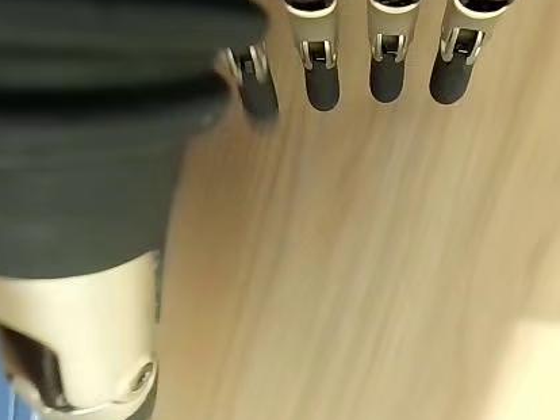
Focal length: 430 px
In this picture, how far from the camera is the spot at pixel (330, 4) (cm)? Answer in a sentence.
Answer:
Measured from the camera, the spot at pixel (330, 4) is 12.6 cm away.
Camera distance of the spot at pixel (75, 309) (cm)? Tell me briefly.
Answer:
The spot at pixel (75, 309) sits 7.3 cm from the camera.
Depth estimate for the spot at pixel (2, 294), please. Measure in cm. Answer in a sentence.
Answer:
The estimated depth of the spot at pixel (2, 294) from the camera is 7.1 cm.
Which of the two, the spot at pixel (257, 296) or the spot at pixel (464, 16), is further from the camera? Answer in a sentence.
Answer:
Depth comparison of the spot at pixel (257, 296) and the spot at pixel (464, 16): the farther is the spot at pixel (257, 296).
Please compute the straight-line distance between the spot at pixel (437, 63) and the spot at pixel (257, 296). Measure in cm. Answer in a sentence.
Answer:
The distance separating the spot at pixel (437, 63) and the spot at pixel (257, 296) is roughly 13.3 cm.
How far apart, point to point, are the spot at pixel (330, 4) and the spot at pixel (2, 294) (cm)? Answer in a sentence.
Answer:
Going straight from the spot at pixel (330, 4) to the spot at pixel (2, 294) covers 11.0 cm.
